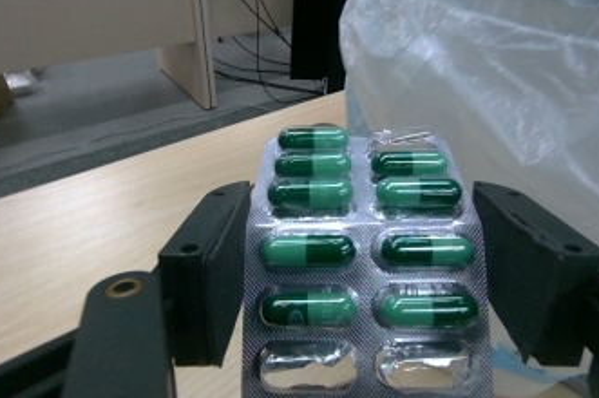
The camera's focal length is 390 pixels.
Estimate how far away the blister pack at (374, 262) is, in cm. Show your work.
True size ≈ 4.9 cm
Edges: (245, 262), (484, 262)
Size in pixels = 484 - 245 = 239 px
Depth = focal length * true size / size in pixels = 390 * 4.9 / 239 = 8.0 cm
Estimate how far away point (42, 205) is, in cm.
38.1
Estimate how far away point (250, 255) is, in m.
0.08
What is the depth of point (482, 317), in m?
0.08
